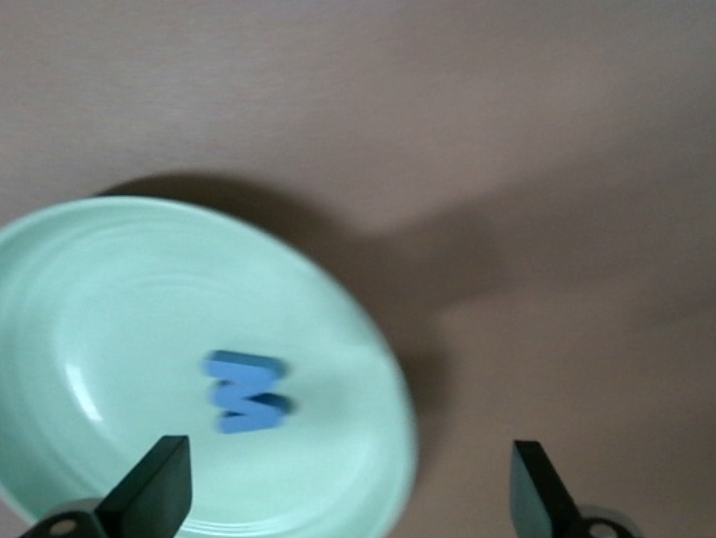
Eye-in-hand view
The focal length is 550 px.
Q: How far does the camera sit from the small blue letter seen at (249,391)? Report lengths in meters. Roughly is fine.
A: 0.23 meters
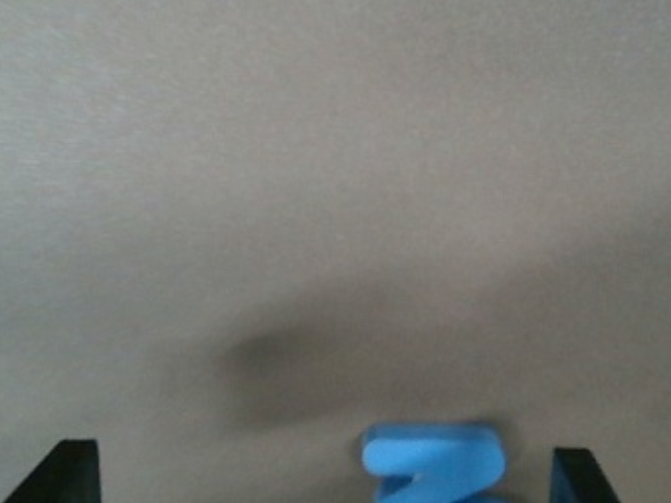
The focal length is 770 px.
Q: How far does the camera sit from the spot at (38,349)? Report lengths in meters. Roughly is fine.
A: 0.18 meters
